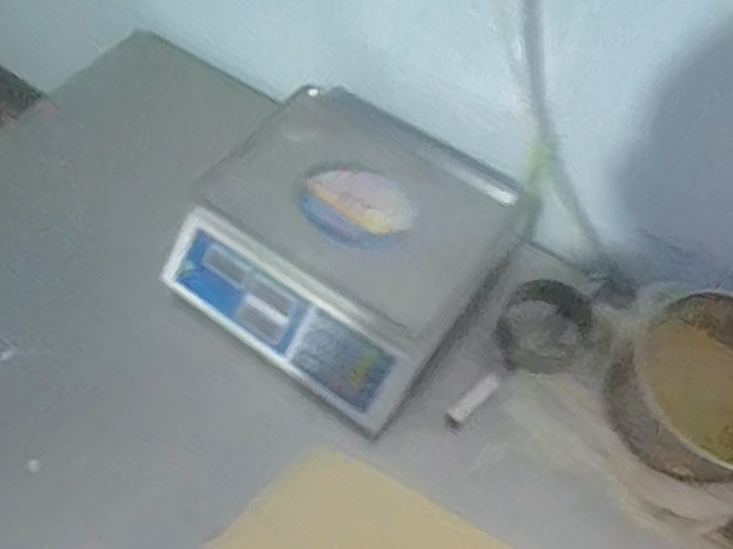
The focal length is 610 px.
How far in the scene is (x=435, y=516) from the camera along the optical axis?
666mm

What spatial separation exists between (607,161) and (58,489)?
2.325ft

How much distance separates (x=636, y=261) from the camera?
718 mm

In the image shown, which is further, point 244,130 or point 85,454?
point 244,130

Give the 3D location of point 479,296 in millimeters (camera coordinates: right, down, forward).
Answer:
(143, 28, 771)

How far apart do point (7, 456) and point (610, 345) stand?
0.683m

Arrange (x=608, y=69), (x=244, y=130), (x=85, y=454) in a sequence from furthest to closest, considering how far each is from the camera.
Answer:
(x=244, y=130), (x=85, y=454), (x=608, y=69)

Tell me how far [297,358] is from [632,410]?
386 millimetres

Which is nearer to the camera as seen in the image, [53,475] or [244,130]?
[53,475]

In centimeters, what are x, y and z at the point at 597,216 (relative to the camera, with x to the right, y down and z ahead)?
(27.5, -6.9, 73.0)

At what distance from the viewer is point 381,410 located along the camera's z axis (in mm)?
680

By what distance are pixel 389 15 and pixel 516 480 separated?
1.999 feet

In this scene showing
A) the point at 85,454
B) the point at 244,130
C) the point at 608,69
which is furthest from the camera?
the point at 244,130

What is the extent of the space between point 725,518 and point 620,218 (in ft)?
1.114

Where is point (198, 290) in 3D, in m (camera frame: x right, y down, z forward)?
(-0.206, 0.020, 0.754)

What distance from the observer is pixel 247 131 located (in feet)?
2.486

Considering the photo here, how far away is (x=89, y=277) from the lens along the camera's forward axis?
2.295 feet

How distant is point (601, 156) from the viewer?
0.689 m

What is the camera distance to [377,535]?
0.655 m

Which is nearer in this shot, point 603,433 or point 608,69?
point 608,69

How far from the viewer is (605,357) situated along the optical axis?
0.709 m

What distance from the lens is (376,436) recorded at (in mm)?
697

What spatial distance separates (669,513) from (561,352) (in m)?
0.205
